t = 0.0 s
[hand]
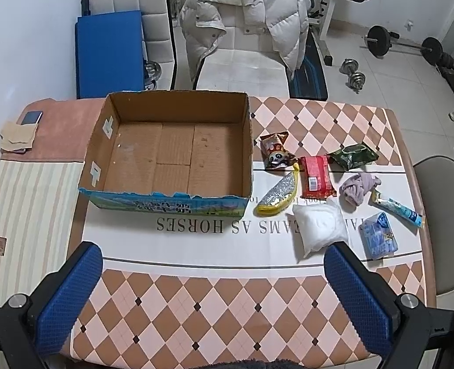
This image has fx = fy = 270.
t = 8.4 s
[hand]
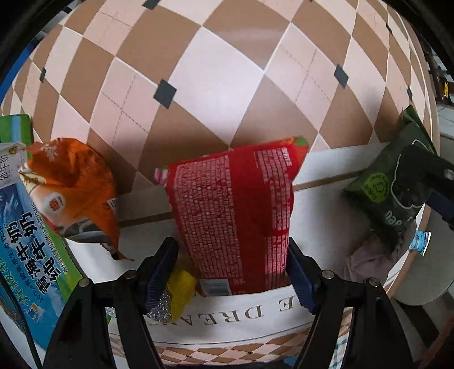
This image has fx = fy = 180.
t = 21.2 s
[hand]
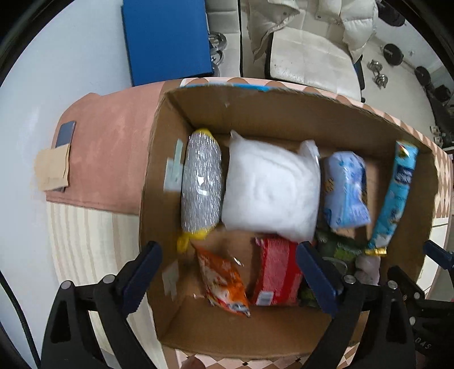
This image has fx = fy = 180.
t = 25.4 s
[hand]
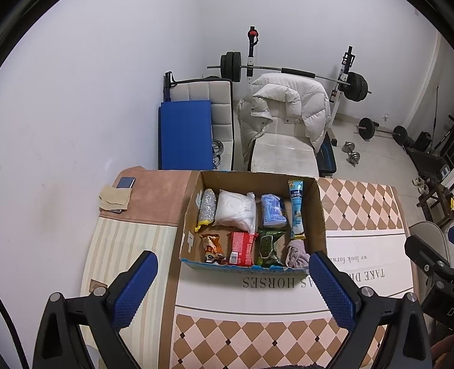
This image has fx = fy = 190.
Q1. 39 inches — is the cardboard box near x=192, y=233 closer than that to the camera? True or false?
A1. true

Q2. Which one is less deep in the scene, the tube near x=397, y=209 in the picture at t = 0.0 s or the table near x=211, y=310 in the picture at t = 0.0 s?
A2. the table

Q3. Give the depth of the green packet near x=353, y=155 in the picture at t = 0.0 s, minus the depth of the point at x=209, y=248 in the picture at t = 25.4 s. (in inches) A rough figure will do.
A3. 7 inches

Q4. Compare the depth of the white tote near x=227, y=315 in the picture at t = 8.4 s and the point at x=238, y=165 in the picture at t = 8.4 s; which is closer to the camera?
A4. the point at x=238, y=165 in the picture at t = 8.4 s

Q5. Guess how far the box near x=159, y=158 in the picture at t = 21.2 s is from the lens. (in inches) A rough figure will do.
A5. approx. 6 inches

